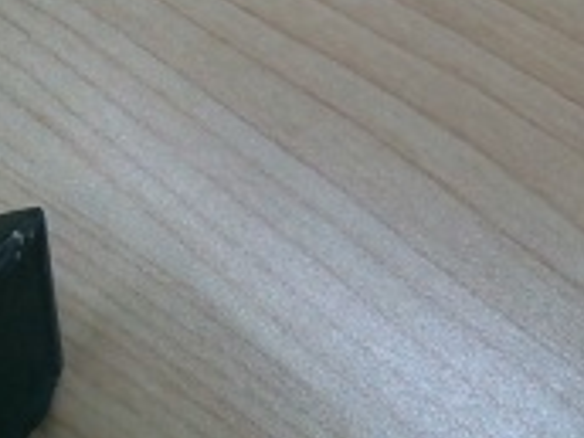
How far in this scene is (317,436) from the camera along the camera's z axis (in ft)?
0.313

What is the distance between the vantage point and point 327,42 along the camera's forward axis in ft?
0.401

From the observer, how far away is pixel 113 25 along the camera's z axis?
0.126 metres

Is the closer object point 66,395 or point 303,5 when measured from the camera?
point 66,395

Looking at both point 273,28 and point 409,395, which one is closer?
point 409,395

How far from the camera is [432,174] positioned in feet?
0.363

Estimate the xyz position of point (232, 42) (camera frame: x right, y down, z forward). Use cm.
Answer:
(-1.0, -3.0, 12.3)

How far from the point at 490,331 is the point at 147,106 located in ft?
0.206

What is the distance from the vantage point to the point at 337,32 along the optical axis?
123mm

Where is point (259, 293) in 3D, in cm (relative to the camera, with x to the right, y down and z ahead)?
(-0.4, 1.0, 10.4)

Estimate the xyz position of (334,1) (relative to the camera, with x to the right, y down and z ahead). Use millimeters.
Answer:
(7, -37, 126)

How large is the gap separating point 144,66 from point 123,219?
28 mm

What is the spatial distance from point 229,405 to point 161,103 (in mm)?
49

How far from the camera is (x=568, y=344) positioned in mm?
98

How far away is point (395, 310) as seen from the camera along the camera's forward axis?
0.102 metres

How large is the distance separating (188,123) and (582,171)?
0.200 ft

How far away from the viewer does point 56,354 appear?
0.321ft

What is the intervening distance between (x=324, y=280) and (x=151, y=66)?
0.154 ft

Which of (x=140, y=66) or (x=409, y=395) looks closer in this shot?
(x=409, y=395)

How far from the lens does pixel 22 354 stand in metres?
0.078
